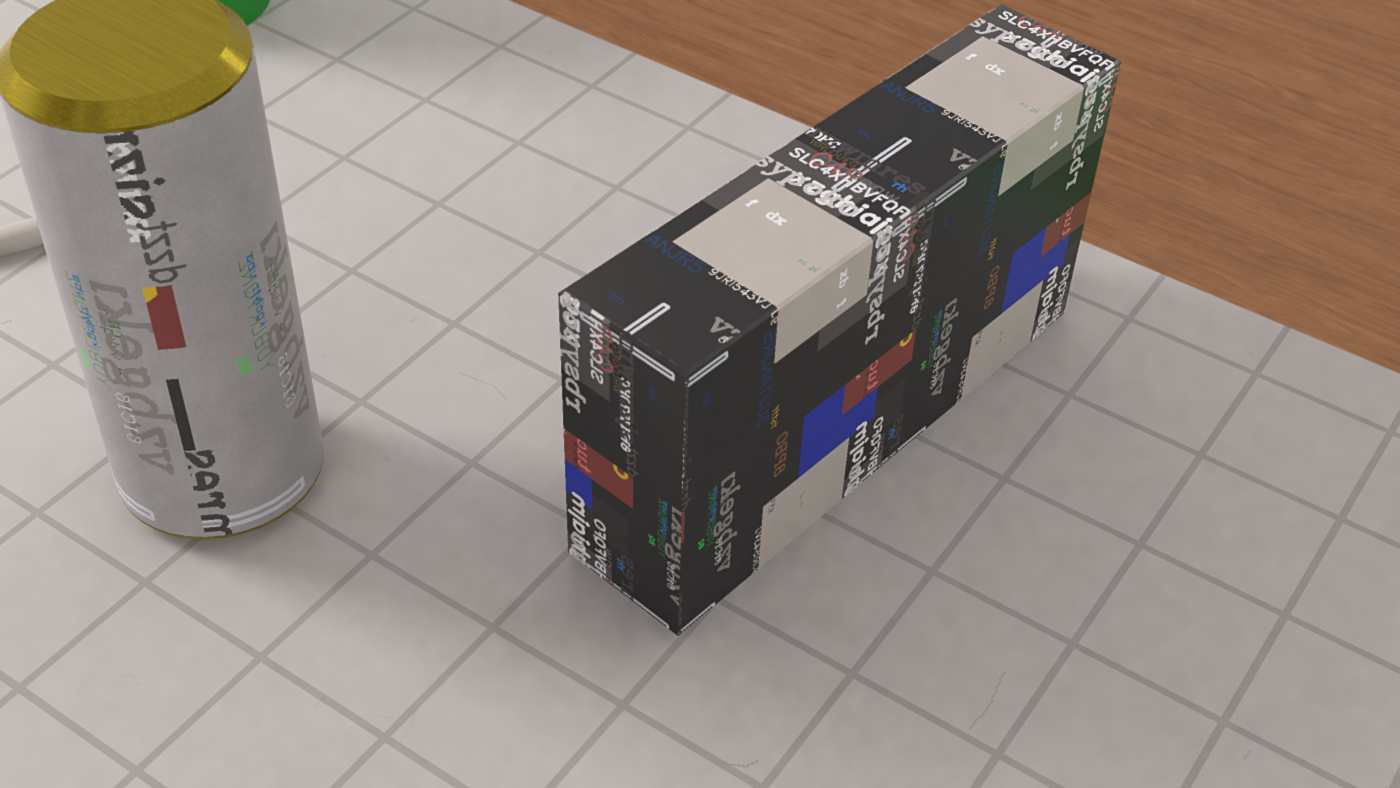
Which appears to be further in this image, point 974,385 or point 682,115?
point 682,115

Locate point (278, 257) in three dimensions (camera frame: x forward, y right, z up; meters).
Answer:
(0.411, -0.097, 0.031)

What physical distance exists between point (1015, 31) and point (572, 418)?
16.0 cm

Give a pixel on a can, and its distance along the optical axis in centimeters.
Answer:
(169, 254), 38.4 centimeters

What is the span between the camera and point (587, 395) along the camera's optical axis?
15.92 inches

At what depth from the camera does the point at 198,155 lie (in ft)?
1.220

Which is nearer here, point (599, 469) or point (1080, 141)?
point (599, 469)

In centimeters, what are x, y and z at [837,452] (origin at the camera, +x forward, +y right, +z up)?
(45.0, 3.5, -1.5)

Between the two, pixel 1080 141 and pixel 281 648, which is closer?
pixel 281 648

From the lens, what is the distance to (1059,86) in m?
0.450

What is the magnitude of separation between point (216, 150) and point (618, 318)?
92 mm

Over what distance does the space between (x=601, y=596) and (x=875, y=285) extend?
103mm

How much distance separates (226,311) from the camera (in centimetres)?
40.2

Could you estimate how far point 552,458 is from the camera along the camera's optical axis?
1.562 feet

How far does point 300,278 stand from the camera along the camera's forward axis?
525 millimetres

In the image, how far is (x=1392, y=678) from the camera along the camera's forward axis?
0.431m

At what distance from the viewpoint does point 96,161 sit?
365 mm

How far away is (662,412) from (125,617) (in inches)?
5.88
